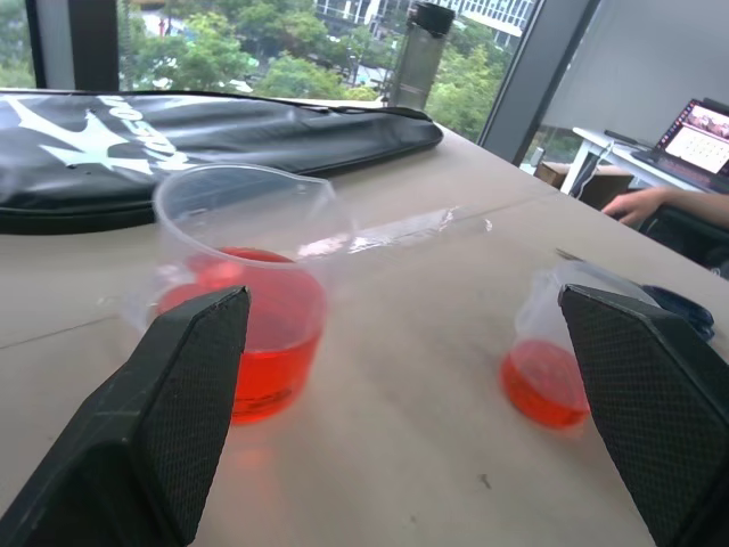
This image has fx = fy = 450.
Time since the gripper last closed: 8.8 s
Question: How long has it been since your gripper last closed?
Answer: It has been 8.8 seconds since my gripper last closed.

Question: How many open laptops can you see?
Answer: Just one.

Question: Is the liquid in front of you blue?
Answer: No, it's red.

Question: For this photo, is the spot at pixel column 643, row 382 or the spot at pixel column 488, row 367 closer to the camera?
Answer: The spot at pixel column 643, row 382.

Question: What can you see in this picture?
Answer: Two clear plastic cups of red liquid stand on a pale tabletop between your gripper fingers, with a long black bag behind them, windows looking out on trees, and a laptop and someone's arm off to the right.

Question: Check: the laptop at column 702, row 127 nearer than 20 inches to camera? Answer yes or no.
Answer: No.

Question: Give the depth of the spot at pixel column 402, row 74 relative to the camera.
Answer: 28.6 inches.

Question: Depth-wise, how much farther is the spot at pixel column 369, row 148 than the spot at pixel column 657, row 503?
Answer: 19.5 inches.

